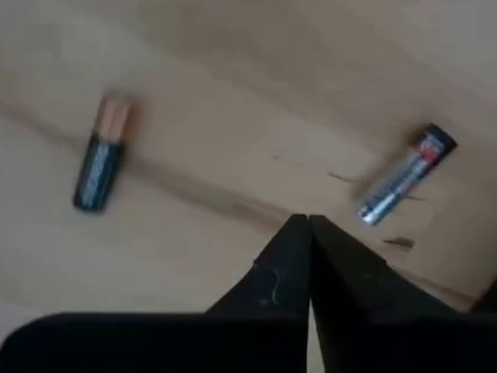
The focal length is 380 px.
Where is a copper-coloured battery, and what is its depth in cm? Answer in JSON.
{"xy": [105, 152], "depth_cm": 14.4}
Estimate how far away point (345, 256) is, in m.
0.076
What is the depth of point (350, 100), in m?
0.155
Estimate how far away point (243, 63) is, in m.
0.147
